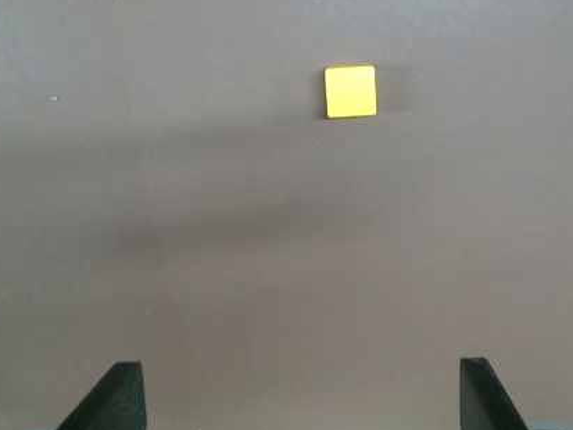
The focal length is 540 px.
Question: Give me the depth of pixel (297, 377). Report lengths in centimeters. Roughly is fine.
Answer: 70 cm

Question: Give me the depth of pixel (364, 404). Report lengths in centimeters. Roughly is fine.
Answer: 70 cm

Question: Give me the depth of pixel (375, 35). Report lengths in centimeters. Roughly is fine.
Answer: 55 cm

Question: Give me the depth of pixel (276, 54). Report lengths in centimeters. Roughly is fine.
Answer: 57 cm

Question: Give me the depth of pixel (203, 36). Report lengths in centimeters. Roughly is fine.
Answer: 58 cm

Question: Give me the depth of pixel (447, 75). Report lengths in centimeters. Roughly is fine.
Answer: 56 cm

